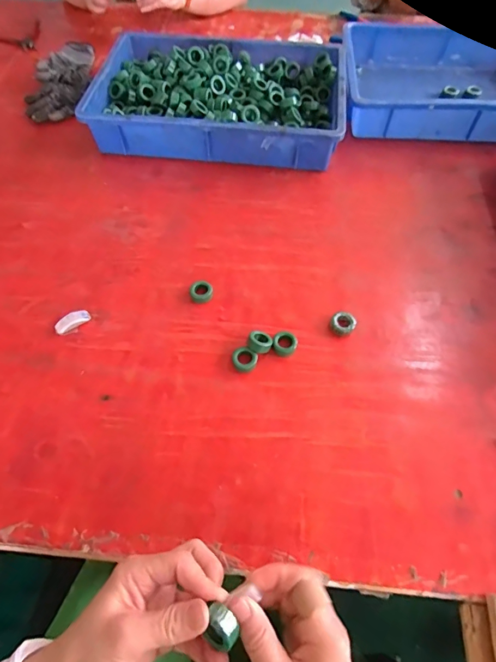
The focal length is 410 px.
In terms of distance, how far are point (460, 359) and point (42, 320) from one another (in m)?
0.54

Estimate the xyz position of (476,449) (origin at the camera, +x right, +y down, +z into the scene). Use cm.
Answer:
(25.5, 13.1, 45.5)

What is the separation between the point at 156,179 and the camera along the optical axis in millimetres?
697

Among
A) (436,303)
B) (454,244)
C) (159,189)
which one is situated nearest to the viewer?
(436,303)

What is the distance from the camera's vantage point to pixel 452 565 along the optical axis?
39.8 cm

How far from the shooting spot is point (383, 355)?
51.6 centimetres

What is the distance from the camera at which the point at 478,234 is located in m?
0.62

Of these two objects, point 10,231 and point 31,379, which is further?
point 10,231

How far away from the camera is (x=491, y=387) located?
0.49m

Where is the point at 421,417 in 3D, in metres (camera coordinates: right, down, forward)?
(0.201, 0.100, 0.475)

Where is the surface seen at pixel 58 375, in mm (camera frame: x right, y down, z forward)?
(-234, 55, 504)

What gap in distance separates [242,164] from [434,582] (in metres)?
0.65

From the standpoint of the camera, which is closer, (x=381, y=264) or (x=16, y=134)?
(x=381, y=264)

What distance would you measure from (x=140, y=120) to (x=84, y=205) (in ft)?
0.54

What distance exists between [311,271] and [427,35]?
638mm

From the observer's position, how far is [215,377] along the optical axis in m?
0.50

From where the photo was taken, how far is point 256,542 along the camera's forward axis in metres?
0.41

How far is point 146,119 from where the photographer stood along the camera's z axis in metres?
0.65

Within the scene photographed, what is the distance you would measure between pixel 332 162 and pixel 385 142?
0.12 meters

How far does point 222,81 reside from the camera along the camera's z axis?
724 mm

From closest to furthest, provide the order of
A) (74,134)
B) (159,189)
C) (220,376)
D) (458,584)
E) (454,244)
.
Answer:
(458,584), (220,376), (454,244), (159,189), (74,134)

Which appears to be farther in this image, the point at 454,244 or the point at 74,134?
the point at 74,134

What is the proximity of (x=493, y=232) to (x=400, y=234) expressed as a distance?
0.470ft
